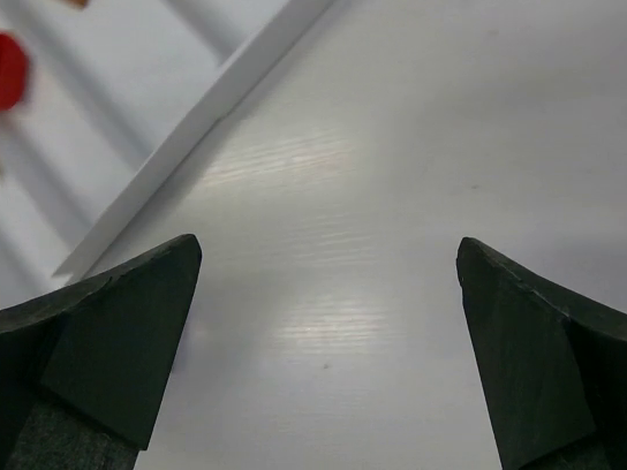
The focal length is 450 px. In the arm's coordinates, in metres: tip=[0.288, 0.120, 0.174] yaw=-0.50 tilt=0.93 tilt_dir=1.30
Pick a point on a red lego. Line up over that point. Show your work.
Red lego: at (1, 61)
Going straight down, the gripper lands at: (407, 224)
Error right in the picture: about -0.321 m
Error up in the picture: about 0.126 m
Picture right, in the arm's axes = (cos(yaw), sin(yaw)) = (cos(-0.50), sin(-0.50)) = (0.878, -0.479)
Picture up, in the arm's axes = (-sin(yaw), cos(yaw)) = (0.479, 0.878)
Move = error right * picture right + error up * picture up = -0.321 * (0.878, -0.479) + 0.126 * (0.479, 0.878) = (-0.221, 0.264) m
Target = tip + move = (0.288, 0.120) + (-0.221, 0.264) = (0.067, 0.384) m
Length of the move = sqrt((-0.221)^2 + 0.264^2) = 0.344 m
Lined up already (within 0.02 m)? 0.344 >= 0.02, so no
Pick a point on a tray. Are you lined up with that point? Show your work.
Tray: at (175, 37)
Going straight down, the gripper lands at: (407, 224)
Error right in the picture: about -0.174 m
Error up in the picture: about 0.140 m
Picture right, in the arm's axes = (cos(yaw), sin(yaw)) = (cos(-0.50), sin(-0.50)) = (0.878, -0.479)
Picture up, in the arm's axes = (-sin(yaw), cos(yaw)) = (0.479, 0.878)
Move = error right * picture right + error up * picture up = -0.174 * (0.878, -0.479) + 0.140 * (0.479, 0.878) = (-0.086, 0.206) m
Target = tip + move = (0.288, 0.120) + (-0.086, 0.206) = (0.202, 0.326) m
Length of the move = sqrt((-0.086)^2 + 0.206^2) = 0.223 m
Lined up (within 0.02 m)? 0.223 >= 0.02, so no
